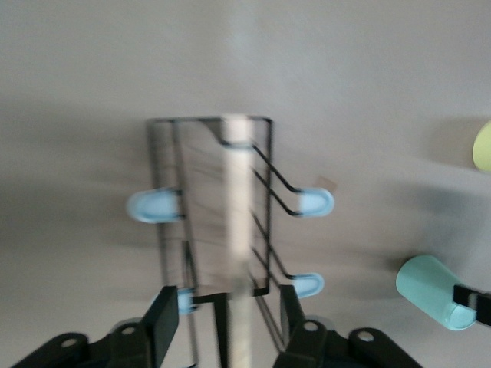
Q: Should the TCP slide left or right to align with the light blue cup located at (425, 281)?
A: right
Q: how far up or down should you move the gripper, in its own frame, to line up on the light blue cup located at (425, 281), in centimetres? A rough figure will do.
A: down 9
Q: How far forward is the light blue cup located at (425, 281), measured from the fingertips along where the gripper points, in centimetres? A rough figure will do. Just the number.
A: 23
